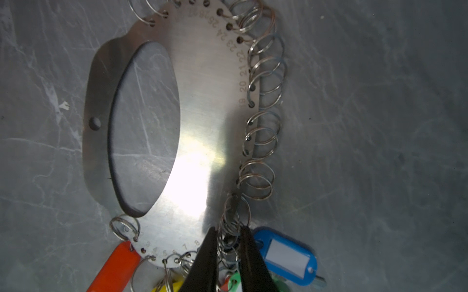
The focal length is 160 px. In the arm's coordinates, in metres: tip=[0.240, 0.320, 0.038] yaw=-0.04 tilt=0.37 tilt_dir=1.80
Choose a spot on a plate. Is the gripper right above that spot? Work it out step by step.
Plate: pixel (202, 114)
Where the gripper would land: (229, 215)
Offset right in the picture ≈ -0.019 m
Offset up in the picture ≈ 0.065 m
Picture right, in the arm's axes = (cos(yaw), sin(yaw)) = (cos(-0.04), sin(-0.04)) = (0.999, -0.040)
Picture up, in the arm's axes = (-sin(yaw), cos(yaw)) = (0.040, 0.999)
Move = offset right × picture right + offset up × picture up = -0.019 × (0.999, -0.040) + 0.065 × (0.040, 0.999) = (-0.016, 0.066) m
New position = tip + move = (0.240, 0.320) + (-0.016, 0.066) = (0.224, 0.386) m
Length of the move = √((-0.016)² + 0.066²) = 0.068 m
Lined up (within 0.02 m)? 0.068 ≥ 0.02, so no
